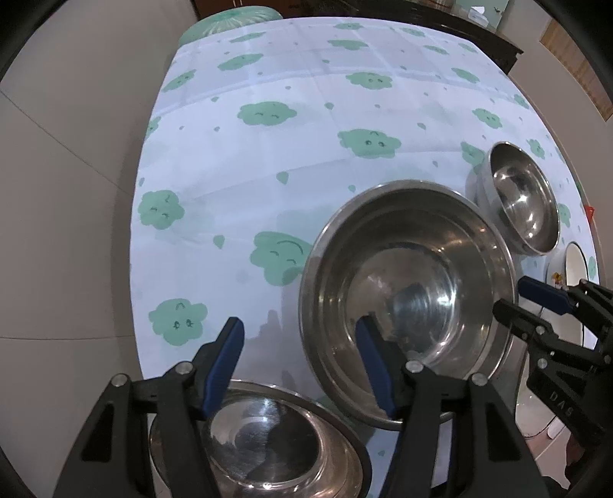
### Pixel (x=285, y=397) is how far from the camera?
About 4.9 in.

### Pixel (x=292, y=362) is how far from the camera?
About 7.3 in.

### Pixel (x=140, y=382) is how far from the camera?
About 2.6 in.

